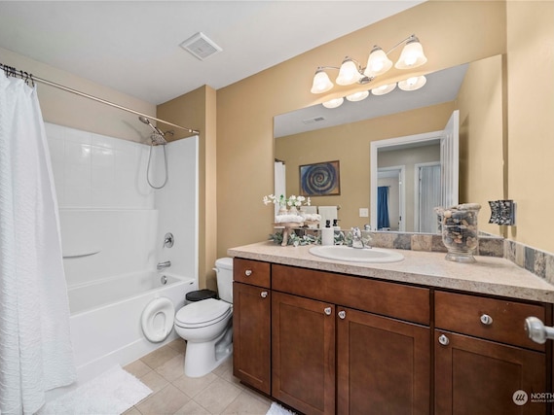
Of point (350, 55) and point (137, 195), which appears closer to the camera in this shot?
point (350, 55)

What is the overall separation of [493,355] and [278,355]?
0.95 metres

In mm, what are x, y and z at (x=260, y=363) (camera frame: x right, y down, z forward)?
(-102, 946, 1372)

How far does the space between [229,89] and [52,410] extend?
8.91 ft

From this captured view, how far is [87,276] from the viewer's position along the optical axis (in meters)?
2.18

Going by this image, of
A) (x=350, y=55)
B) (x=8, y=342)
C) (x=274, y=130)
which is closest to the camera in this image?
(x=8, y=342)

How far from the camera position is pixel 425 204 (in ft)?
4.73

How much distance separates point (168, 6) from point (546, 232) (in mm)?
2199

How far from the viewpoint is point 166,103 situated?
2680 mm

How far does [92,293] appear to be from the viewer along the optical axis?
2.15 metres

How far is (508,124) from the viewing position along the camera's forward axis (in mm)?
1142

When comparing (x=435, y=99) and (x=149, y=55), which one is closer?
(x=435, y=99)

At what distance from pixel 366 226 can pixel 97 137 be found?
2697mm

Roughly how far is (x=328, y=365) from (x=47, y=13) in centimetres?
270

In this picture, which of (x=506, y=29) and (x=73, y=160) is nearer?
(x=506, y=29)

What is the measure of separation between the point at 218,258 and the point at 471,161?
218 cm

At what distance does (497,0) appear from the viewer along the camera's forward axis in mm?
1230

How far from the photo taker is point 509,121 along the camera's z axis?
3.71 ft

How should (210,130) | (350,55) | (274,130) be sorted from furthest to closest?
(210,130)
(274,130)
(350,55)

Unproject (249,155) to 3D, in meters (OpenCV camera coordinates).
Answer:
(-0.26, -0.49, 2.14)

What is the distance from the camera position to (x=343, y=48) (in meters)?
1.67

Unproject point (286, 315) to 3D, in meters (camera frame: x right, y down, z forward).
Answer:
(0.05, 0.60, 1.27)

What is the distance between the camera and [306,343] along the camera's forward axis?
1207mm
